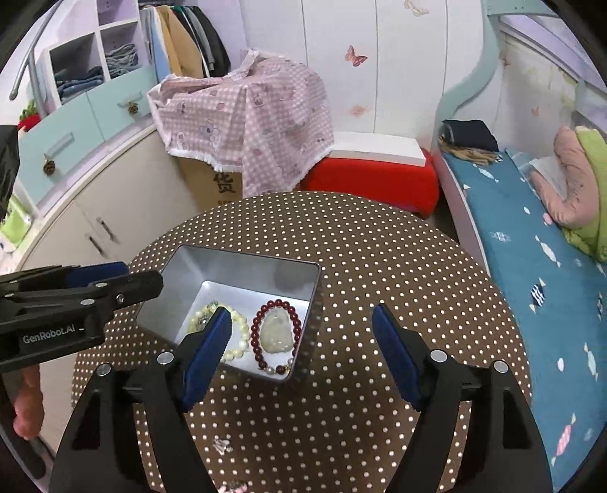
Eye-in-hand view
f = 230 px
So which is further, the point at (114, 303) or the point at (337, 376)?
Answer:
point at (337, 376)
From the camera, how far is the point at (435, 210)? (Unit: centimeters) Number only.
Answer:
128.0
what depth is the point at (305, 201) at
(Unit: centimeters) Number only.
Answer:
35.4
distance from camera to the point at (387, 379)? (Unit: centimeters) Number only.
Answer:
17.8
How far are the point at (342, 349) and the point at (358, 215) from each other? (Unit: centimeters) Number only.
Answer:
18.9
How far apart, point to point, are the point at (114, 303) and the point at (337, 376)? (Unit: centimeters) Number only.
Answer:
18.2
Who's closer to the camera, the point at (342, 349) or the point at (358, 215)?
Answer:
point at (342, 349)
